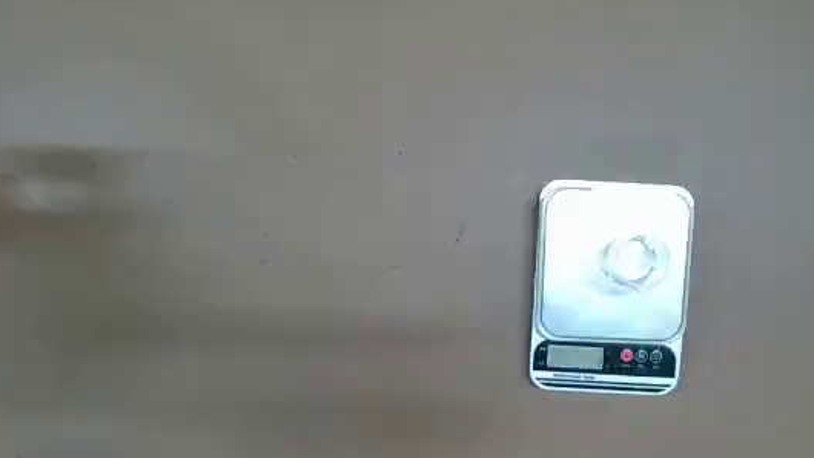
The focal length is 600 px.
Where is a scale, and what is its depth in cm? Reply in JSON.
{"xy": [615, 238], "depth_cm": 55.9}
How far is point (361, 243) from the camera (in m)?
0.594
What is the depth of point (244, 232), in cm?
59.4
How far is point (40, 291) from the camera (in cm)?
60.5
